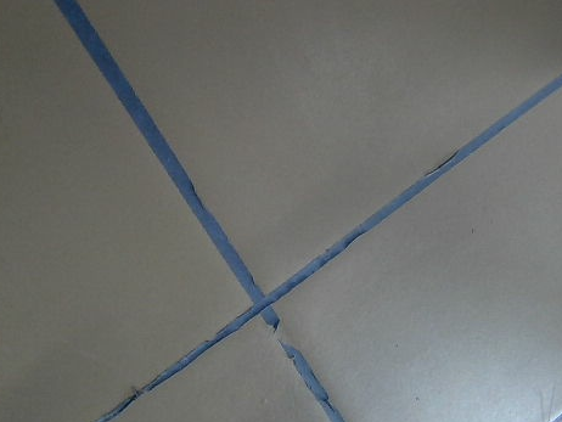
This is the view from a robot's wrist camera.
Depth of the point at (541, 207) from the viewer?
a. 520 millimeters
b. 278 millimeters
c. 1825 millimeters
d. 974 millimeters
a
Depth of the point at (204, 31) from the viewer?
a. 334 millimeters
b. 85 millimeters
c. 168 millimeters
a
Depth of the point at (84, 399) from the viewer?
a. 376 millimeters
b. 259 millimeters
a
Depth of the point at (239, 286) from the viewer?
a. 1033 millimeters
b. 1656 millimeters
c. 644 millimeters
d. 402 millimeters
d
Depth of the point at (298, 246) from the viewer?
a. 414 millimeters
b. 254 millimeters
a
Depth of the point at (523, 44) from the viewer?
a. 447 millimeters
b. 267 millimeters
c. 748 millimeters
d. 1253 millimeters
a
